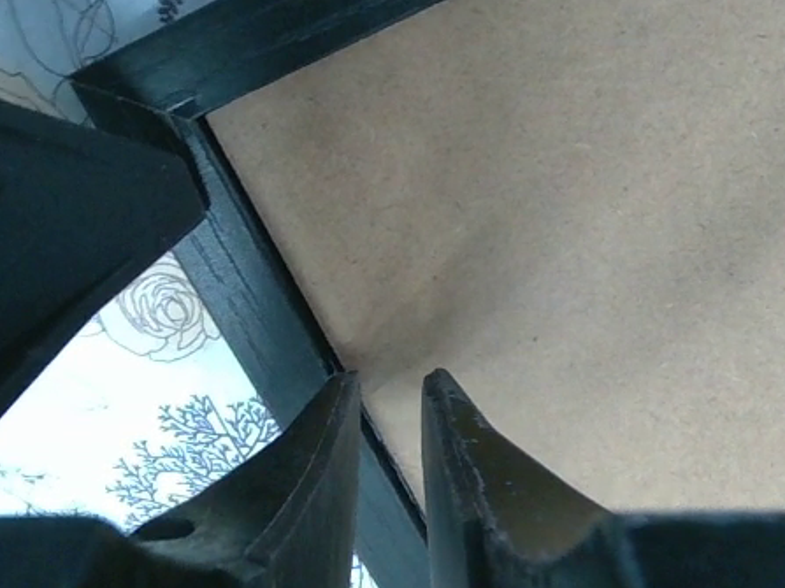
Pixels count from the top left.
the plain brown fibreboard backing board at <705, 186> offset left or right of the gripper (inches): right by 2.4
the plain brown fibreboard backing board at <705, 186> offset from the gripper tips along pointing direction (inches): 1.0
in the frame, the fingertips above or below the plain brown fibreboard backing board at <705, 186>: below
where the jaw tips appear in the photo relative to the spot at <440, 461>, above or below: above
